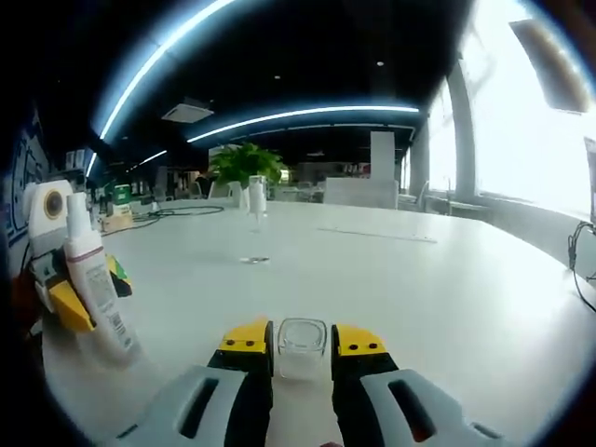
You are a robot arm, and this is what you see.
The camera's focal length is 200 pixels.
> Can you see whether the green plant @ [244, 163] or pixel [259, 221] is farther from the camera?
The green plant @ [244, 163].
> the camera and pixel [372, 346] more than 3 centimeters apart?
Yes.
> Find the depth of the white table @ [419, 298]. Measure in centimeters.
17.9 centimeters.
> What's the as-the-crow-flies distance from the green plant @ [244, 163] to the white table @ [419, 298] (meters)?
0.813 meters.
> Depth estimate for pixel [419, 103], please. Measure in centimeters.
283.5 centimeters.
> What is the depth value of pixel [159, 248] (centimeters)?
31.0 centimeters.
